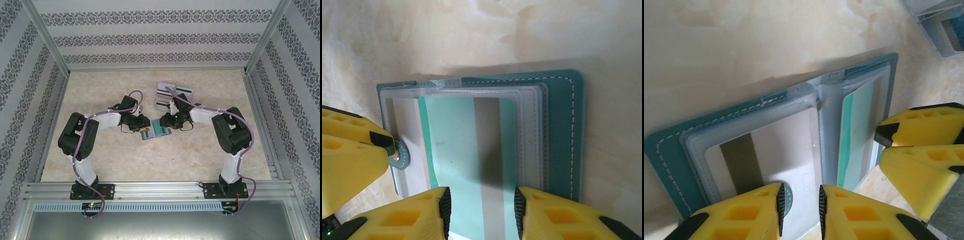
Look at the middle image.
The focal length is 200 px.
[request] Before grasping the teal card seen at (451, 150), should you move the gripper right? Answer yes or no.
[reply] No
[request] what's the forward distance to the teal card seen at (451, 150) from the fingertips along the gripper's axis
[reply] Close to 2.4 cm.
